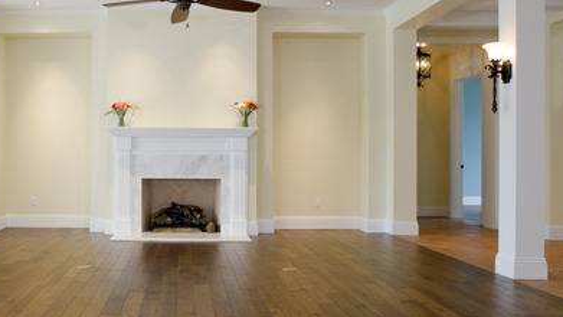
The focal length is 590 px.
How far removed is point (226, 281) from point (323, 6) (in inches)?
188

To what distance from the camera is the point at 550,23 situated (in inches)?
332

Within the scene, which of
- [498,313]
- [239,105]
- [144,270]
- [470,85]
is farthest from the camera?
[470,85]

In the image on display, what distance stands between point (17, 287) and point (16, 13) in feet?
16.2

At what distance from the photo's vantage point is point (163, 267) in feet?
18.0

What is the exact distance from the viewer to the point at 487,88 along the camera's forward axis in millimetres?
9947

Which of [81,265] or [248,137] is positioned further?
[248,137]

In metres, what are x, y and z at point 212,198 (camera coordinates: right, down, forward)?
(-1.01, 0.57, 8.40)

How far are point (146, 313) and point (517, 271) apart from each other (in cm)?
339

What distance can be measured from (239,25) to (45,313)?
5.46m

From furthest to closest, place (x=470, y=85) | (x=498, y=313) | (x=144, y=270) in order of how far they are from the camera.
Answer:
1. (x=470, y=85)
2. (x=144, y=270)
3. (x=498, y=313)

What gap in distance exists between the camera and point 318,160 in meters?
8.95

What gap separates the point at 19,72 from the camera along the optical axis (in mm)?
8195

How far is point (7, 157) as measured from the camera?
809 cm

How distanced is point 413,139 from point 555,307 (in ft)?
14.5

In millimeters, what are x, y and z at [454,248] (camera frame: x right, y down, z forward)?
(1968, 1072, 7300)

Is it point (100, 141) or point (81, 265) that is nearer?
point (81, 265)

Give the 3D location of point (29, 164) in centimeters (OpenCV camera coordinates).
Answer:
(-369, 8, 814)

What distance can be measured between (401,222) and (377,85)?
1981mm

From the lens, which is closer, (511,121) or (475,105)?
(511,121)

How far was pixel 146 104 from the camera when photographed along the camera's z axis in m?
7.91

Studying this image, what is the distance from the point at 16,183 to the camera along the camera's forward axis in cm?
813

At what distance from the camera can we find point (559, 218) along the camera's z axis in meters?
8.35
